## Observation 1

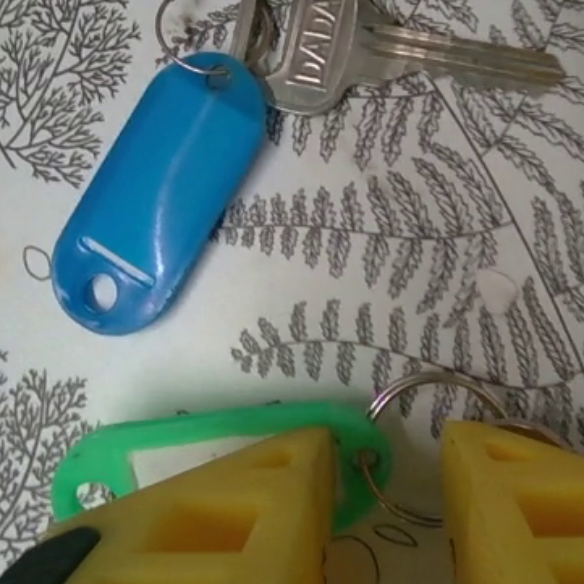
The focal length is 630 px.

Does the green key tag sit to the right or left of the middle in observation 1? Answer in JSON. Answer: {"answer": "left"}
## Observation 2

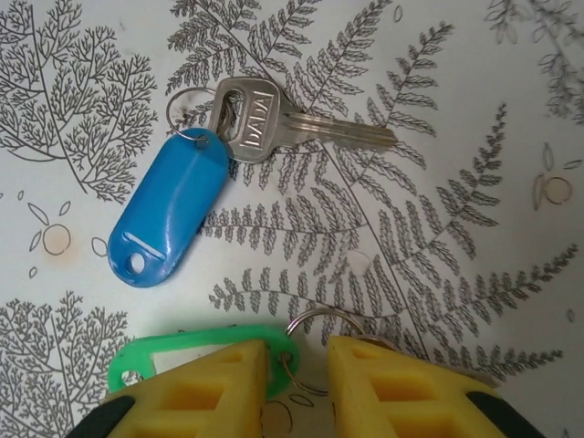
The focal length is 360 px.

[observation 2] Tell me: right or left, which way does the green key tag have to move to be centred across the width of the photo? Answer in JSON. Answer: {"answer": "right"}
